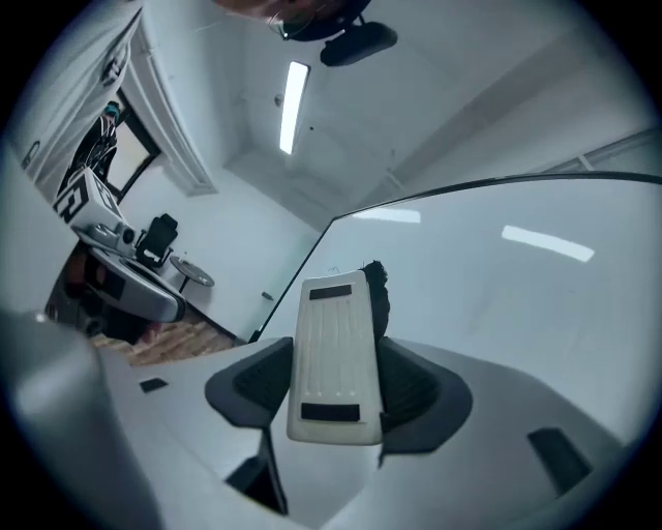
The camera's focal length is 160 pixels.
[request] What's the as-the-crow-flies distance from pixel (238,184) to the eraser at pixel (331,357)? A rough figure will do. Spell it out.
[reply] three hundred forty-six centimetres
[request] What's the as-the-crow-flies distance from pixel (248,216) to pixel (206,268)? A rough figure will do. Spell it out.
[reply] one hundred sixteen centimetres
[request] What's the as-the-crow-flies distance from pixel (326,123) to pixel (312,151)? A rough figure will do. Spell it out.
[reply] sixty centimetres
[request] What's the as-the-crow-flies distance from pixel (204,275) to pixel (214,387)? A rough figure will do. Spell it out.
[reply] two hundred seventy-six centimetres
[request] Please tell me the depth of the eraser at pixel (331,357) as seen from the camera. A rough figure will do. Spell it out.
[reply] eight centimetres
